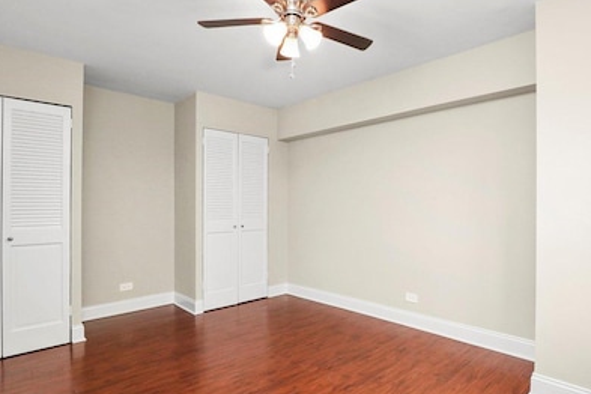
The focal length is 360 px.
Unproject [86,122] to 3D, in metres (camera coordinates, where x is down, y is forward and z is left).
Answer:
(-0.86, 4.74, 2.37)

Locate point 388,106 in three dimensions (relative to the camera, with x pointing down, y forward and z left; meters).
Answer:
(-0.99, 3.88, -1.05)

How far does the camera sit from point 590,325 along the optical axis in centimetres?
204

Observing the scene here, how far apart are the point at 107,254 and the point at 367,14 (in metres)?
4.05

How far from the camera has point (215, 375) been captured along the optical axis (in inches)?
117

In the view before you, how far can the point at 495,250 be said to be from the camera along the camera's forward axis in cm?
316

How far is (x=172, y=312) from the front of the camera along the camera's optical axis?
4.84 metres

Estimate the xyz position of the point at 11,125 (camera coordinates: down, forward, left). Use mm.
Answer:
(-616, 3670, 2434)

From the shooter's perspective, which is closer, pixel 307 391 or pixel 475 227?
pixel 307 391

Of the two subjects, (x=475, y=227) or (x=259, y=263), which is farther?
(x=259, y=263)

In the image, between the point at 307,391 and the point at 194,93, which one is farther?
the point at 194,93

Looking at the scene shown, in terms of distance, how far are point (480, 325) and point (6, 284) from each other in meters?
4.32

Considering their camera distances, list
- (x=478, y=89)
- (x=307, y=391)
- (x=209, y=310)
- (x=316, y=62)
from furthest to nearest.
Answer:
(x=209, y=310) → (x=316, y=62) → (x=478, y=89) → (x=307, y=391)

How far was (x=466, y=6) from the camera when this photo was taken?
247 cm

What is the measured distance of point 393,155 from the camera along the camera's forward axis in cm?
414

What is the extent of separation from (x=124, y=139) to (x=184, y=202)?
104cm

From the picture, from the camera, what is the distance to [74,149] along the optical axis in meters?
3.99

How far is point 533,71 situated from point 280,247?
3.99 m

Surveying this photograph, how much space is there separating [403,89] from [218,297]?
3.41 m

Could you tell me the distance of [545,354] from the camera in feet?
7.37

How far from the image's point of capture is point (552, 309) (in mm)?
2224

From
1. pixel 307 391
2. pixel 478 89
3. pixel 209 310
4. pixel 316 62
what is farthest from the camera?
pixel 209 310

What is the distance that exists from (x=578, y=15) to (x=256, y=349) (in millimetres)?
3649
